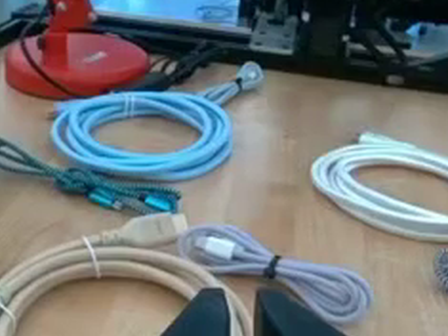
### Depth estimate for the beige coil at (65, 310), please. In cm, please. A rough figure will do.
Approximately 32cm.

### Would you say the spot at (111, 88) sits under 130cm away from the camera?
Yes

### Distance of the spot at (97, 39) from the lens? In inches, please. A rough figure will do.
Roughly 27in.

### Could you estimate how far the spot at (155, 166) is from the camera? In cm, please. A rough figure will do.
I'd estimate 45cm.

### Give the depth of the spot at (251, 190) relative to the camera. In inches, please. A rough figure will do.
Looks like 18in.

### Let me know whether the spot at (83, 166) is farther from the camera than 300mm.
Yes

